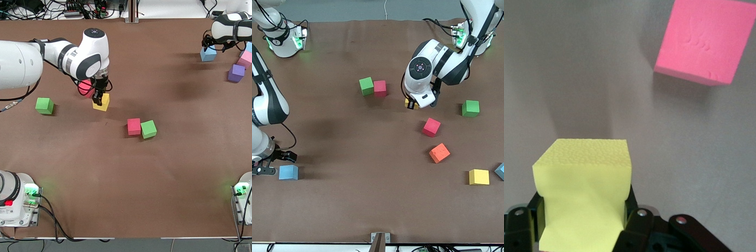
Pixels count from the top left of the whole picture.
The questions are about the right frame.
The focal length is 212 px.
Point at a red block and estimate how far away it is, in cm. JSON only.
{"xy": [707, 36], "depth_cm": 16.5}
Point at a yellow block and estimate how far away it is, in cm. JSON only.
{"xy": [582, 192], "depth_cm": 12.9}
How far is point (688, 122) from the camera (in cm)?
23.3
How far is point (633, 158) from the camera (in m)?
0.252
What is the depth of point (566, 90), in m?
0.257
